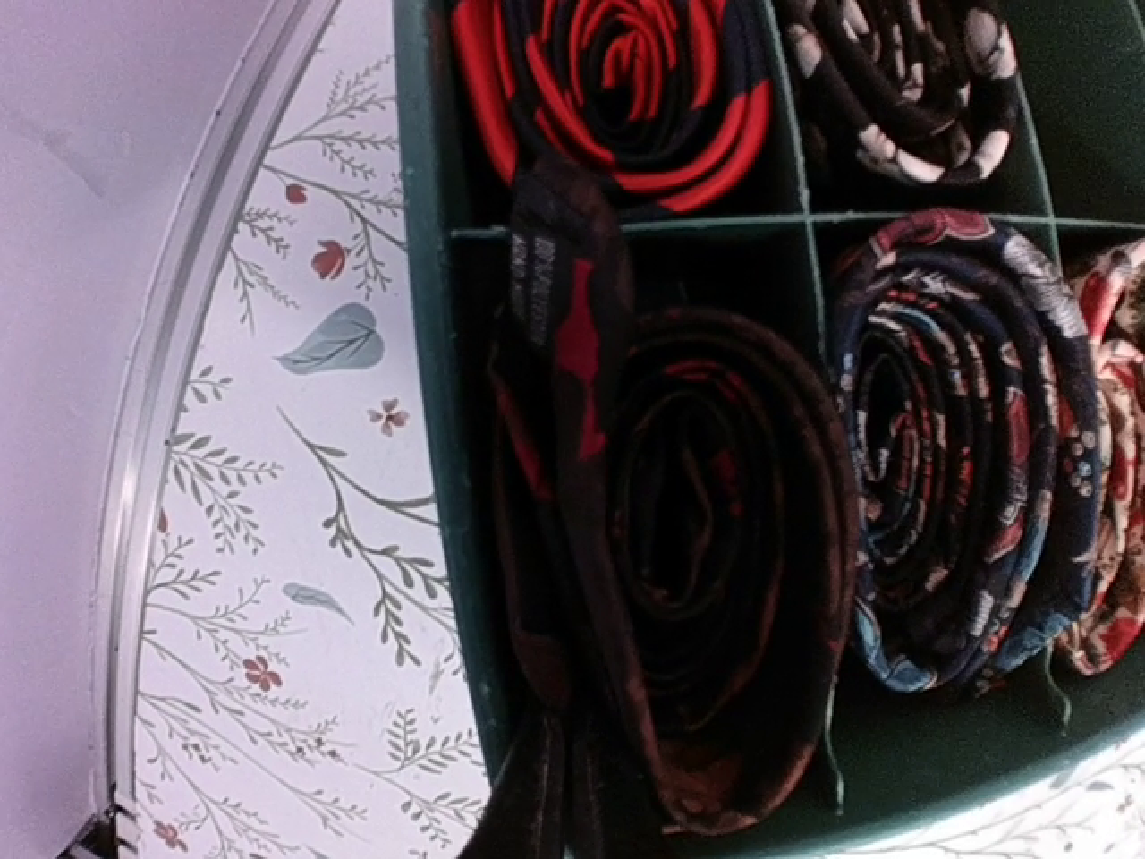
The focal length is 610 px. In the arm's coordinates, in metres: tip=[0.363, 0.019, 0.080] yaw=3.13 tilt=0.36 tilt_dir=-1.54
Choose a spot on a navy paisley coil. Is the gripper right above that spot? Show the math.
Navy paisley coil: at (963, 365)
Where the gripper would land: (574, 578)
Error right in the image ~ 0.086 m
Error up in the image ~ 0.062 m
Image right, in the arm's axes = (cos(yaw), sin(yaw)) = (cos(3.13), sin(3.13)) = (-1.000, 0.012)
Image up, in the arm's axes = (-sin(yaw), cos(yaw)) = (-0.012, -1.000)
Move = error right * image right + error up * image up = 0.086 * (-1.000, 0.012) + 0.062 * (-0.012, -1.000) = (-0.087, -0.061) m
New position = tip + move = (0.363, 0.019) + (-0.087, -0.061) = (0.276, -0.042) m
Length of the move = sqrt((-0.087)**2 + (-0.061)**2) = 0.106 m
Lined up (within 0.02 m)? 0.106 >= 0.02, so no
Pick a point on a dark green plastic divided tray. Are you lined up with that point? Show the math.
Dark green plastic divided tray: at (920, 761)
Where the gripper would land: (574, 578)
Error right in the image ~ 0.075 m
Error up in the image ~ -0.021 m
Image right, in the arm's axes = (cos(yaw), sin(yaw)) = (cos(3.13), sin(3.13)) = (-1.000, 0.012)
Image up, in the arm's axes = (-sin(yaw), cos(yaw)) = (-0.012, -1.000)
Move = error right * image right + error up * image up = 0.075 * (-1.000, 0.012) + (-0.021) * (-0.012, -1.000) = (-0.075, 0.022) m
New position = tip + move = (0.363, 0.019) + (-0.075, 0.022) = (0.288, 0.041) m
Length of the move = sqrt((-0.075)**2 + 0.022**2) = 0.078 m
Lined up (within 0.02 m)? 0.078 >= 0.02, so no
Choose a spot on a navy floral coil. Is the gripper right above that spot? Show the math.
Navy floral coil: at (907, 81)
Where the gripper would land: (574, 578)
Error right in the image ~ 0.079 m
Error up in the image ~ 0.130 m
Image right, in the arm's axes = (cos(yaw), sin(yaw)) = (cos(3.13), sin(3.13)) = (-1.000, 0.012)
Image up, in the arm's axes = (-sin(yaw), cos(yaw)) = (-0.012, -1.000)
Move = error right * image right + error up * image up = 0.079 * (-1.000, 0.012) + 0.130 * (-0.012, -1.000) = (-0.081, -0.129) m
New position = tip + move = (0.363, 0.019) + (-0.081, -0.129) = (0.282, -0.110) m
Length of the move = sqrt((-0.081)**2 + (-0.129)**2) = 0.152 m
Lined up (within 0.02 m)? 0.152 >= 0.02, so no
